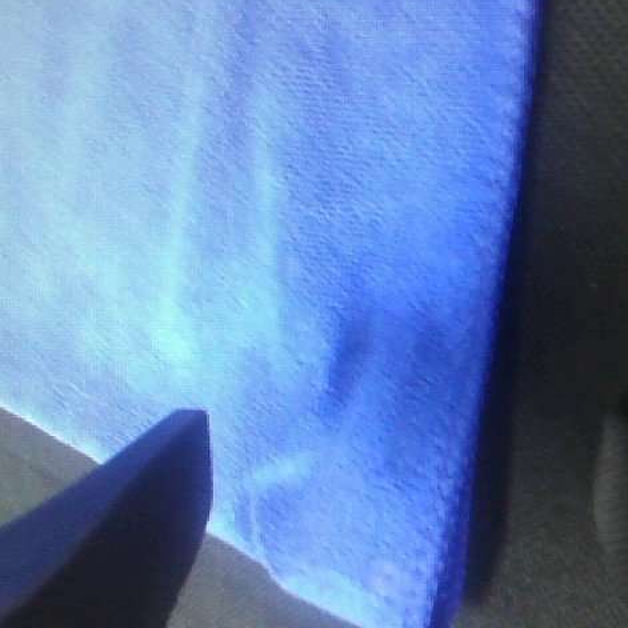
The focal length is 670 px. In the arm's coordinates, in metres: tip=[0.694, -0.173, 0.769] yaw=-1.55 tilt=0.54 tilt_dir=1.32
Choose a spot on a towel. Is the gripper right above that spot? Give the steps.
Towel: at (247, 191)
Going straight down, the gripper lands at: (458, 414)
Error right in the image ~ -0.057 m
Error up in the image ~ 0.043 m
Image right, in the arm's axes = (cos(yaw), sin(yaw)) = (cos(-1.55), sin(-1.55)) = (0.021, -1.000)
Image up, in the arm's axes = (-sin(yaw), cos(yaw)) = (1.000, 0.021)
Move = error right * image right + error up * image up = -0.057 * (0.021, -1.000) + 0.043 * (1.000, 0.021) = (0.042, 0.058) m
Target = tip + move = (0.694, -0.173) + (0.042, 0.058) = (0.736, -0.115) m
Distance to move = sqrt(0.042**2 + 0.058**2) = 0.072 m
Lined up (within 0.02 m)? 0.072 >= 0.02, so no
